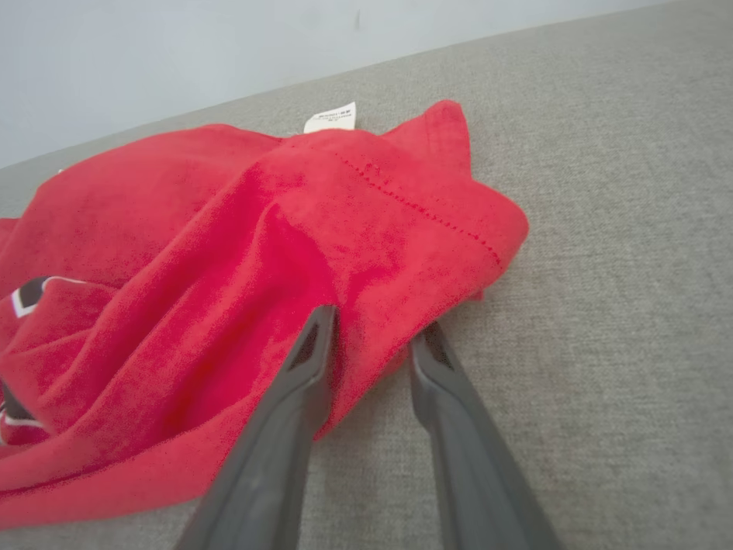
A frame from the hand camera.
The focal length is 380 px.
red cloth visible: yep
